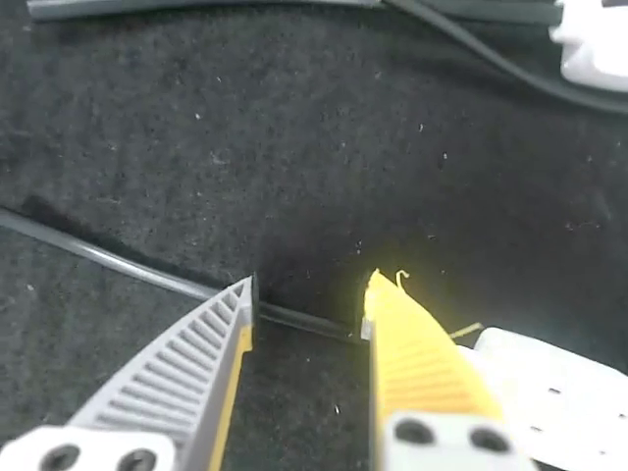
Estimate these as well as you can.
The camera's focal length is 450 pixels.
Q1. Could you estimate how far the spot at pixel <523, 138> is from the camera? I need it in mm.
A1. Roughly 127 mm.

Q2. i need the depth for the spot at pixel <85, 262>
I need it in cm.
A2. The spot at pixel <85, 262> sits about 12.2 cm away.

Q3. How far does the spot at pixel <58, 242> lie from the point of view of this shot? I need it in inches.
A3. It's 4.8 in away.

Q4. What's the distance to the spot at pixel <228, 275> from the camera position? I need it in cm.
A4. I'd estimate 12.6 cm.

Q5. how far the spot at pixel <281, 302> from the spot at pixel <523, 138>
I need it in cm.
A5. Around 8.3 cm, point to point.

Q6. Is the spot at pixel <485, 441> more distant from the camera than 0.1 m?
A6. No.

